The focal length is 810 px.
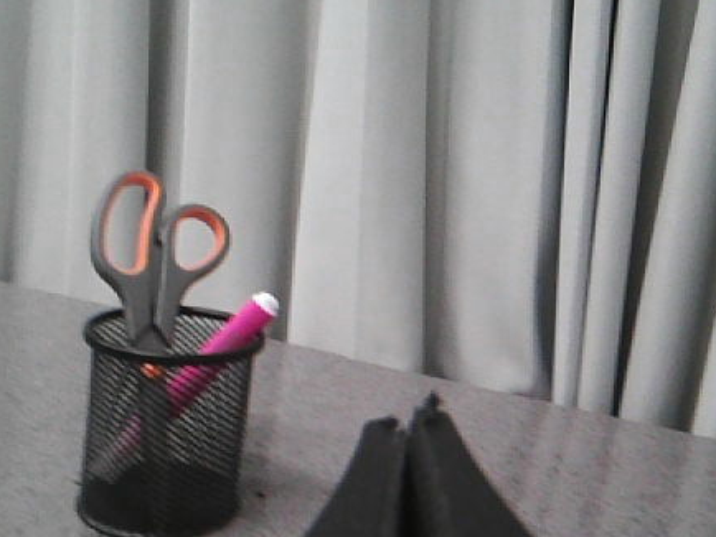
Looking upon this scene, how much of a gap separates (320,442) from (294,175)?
29.8 centimetres

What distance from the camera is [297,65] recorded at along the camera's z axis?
73.2cm

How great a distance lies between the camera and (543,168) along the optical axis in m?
0.675

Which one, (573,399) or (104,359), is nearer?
(104,359)

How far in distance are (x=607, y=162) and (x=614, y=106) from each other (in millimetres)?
45

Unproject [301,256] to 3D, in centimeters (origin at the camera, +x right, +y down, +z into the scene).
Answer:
(-5.2, -1.1, 74.0)

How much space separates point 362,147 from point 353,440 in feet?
0.840

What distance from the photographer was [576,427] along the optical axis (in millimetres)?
618

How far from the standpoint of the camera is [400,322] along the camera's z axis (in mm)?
718

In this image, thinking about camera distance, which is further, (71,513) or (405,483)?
(71,513)

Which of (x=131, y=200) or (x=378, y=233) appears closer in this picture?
(x=378, y=233)

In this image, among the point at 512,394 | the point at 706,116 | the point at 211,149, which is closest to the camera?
the point at 706,116

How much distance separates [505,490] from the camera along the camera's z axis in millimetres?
501

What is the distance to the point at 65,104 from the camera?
2.657ft

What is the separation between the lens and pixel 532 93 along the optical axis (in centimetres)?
66.7

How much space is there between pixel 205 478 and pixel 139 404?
0.173 feet

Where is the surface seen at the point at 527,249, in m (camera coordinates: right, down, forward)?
(0.147, -0.017, 0.695)

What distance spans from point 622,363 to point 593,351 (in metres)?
0.039

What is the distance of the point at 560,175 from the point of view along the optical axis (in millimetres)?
680

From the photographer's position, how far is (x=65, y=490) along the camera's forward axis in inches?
17.61

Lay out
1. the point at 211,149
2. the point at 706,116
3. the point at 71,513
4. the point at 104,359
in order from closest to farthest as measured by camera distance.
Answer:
the point at 104,359 < the point at 71,513 < the point at 706,116 < the point at 211,149

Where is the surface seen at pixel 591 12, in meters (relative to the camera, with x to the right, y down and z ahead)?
(0.183, -0.201, 0.624)

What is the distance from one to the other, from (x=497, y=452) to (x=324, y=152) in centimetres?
30.3
